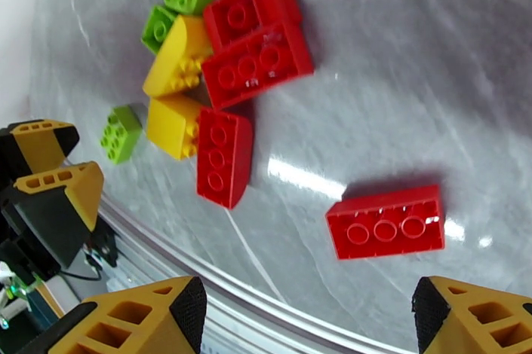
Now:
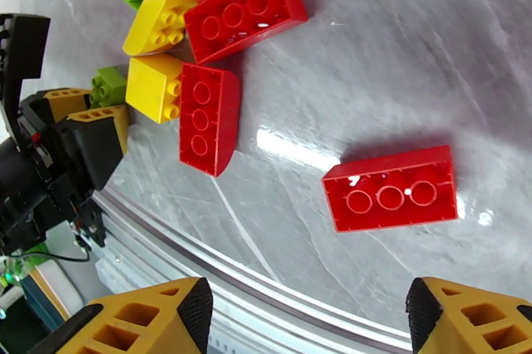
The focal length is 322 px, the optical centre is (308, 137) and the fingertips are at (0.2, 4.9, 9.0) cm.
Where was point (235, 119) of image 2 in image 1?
[248, 159]
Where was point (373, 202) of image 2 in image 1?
[370, 234]
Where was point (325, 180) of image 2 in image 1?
[328, 215]
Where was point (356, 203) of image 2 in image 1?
[355, 235]
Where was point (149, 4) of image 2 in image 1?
[169, 51]
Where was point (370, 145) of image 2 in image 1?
[368, 184]
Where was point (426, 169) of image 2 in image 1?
[416, 206]
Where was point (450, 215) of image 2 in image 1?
[438, 245]
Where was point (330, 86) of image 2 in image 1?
[334, 132]
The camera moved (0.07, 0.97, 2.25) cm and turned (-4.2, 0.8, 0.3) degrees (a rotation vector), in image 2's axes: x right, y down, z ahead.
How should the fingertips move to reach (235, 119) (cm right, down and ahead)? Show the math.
In image 1: (248, 159)
Lens distortion: small
With the camera's turn undone = (248, 159) rotated by (4.2, -0.8, -0.3) degrees = (244, 136)
Disparity in y = 136 - 119 = 17 px
Pixels from centre = 136 - 137 = -1 px
Depth = (focal length × move down - pixels from centre × move ahead) / disparity = (322 × 0.97 - (-1) × 2.25) / 17 = (312.34 - (-2.25)) / 17 = 314.59 / 17 = 18.5 cm
Right of the camera = (x - centre x) × depth / focal length = (235 - 308) × 18.5 / 322 = -4.2 cm
Down from the camera = (y - centre y) × depth / focal length = (119 - 137) × 18.5 / 322 = -1.0 cm
Offset = (right, down, depth) - fingertips = (-4.2, -1.0, 18.5) - (0.2, 4.9, 9.0) = (-4.4, -5.9, 9.5) cm
Is that point where the fingertips would close? no
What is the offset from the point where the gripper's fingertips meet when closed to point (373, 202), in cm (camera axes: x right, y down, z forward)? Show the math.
In image 1: (370, 234)
Lens distortion: small
With the camera's turn undone = (370, 234) rotated by (4.2, -0.8, -0.3) degrees = (365, 208)
Disparity in x = 365 - 373 = -8 px, too small to triangulate
Depth by eye ≈ 15.5 cm
Right of the camera = (x - centre x) × depth / focal length = (373 - 308) × 15.5 / 322 = 3.1 cm
Down from the camera = (y - centre y) × depth / focal length = (202 - 137) × 15.5 / 322 = 3.1 cm
Offset = (right, down, depth) - fingertips = (3.1, 3.1, 15.5) - (0.2, 4.9, 9.0) = (2.9, -1.8, 6.5) cm
Is that point where the fingertips would close? no
